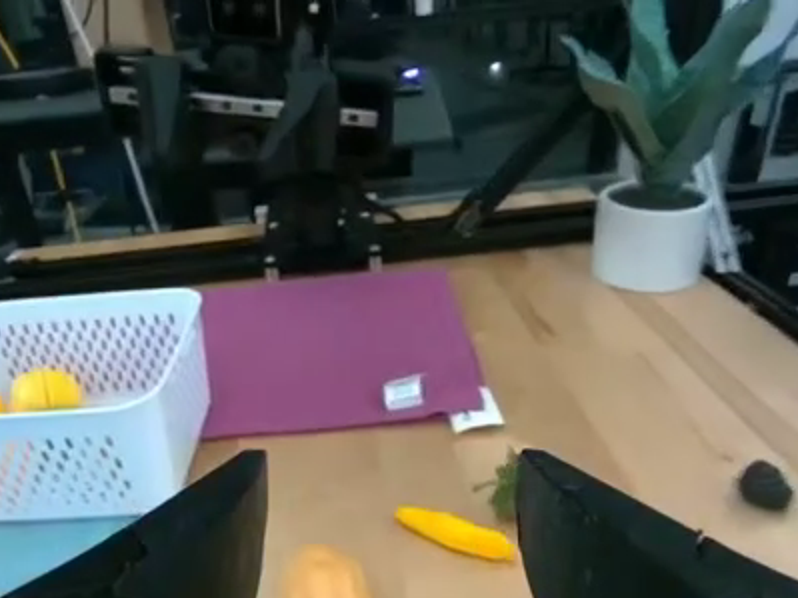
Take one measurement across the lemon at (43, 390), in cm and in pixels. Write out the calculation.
Actual span ≈ 4.3 cm
Edge pixels: (13, 390), (81, 390)
Span in pixels = 81 − 13 = 68 px
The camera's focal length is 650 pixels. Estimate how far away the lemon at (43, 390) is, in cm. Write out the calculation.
Distance from the camera = focal length × actual span ÷ span in pixels = 650 × 4.3 ÷ 68 = 41.1 cm
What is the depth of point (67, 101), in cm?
95.3
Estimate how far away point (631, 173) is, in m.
0.72
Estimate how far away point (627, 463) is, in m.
0.39
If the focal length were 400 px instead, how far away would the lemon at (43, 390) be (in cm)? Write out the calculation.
Distance from the camera = focal length × actual span ÷ span in pixels = 400 × 4.3 ÷ 68 = 25.3 cm
